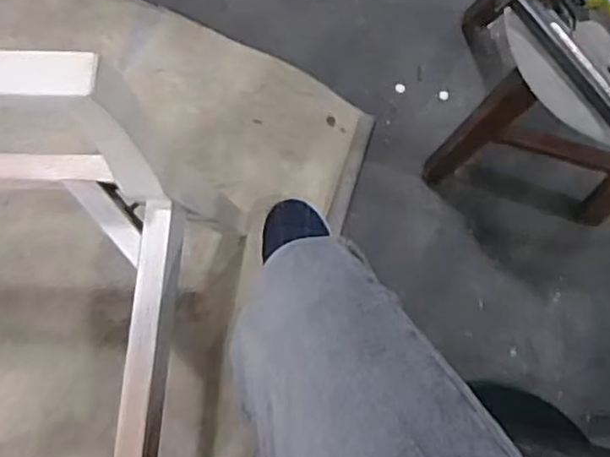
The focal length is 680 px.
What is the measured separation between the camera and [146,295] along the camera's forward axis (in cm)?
60.7

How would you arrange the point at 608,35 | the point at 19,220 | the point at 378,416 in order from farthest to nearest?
1. the point at 19,220
2. the point at 608,35
3. the point at 378,416

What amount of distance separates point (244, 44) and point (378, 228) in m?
0.368

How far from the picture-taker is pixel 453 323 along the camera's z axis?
3.319 ft

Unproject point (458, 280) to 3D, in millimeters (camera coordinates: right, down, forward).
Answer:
(234, 79, 1021)

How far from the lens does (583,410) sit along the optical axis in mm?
983

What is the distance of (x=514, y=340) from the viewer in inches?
39.78

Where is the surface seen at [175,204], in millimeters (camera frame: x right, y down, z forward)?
(-117, -22, 623)

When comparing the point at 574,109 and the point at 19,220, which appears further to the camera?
the point at 19,220

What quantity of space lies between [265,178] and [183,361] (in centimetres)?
29.6

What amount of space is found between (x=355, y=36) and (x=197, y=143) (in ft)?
1.008

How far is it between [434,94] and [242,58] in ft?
1.026

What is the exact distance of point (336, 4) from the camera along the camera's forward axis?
108.1 cm

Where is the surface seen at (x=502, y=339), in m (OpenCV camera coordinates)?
(0.298, 0.166, 1.012)

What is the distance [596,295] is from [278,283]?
2.213 ft

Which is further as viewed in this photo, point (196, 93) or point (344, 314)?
point (196, 93)

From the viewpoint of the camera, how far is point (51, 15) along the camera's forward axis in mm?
1097

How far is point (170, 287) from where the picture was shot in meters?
0.631

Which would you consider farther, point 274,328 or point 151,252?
point 151,252

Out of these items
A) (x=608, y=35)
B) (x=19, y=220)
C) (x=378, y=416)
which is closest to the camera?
(x=378, y=416)

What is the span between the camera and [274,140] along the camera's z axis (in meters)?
1.060

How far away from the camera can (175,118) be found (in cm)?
105.0

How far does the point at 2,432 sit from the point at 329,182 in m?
0.601
